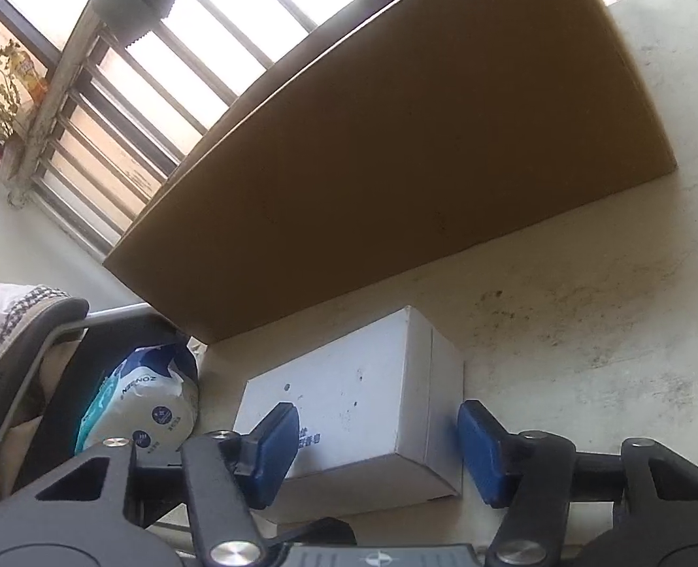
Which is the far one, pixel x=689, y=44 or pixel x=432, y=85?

Pixel x=689, y=44 sits farther back.

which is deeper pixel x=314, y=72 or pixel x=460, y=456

The farther one is pixel x=314, y=72.

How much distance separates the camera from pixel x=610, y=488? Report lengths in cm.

7.9 cm or so.

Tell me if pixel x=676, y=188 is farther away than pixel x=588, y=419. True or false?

True

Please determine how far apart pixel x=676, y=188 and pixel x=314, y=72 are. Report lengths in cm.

It comes to 15.3 cm.

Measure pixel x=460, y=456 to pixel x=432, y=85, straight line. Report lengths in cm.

Estimated: 13.1 cm.

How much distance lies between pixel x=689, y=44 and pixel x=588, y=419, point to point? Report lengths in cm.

Somewhere around 23.0 cm.

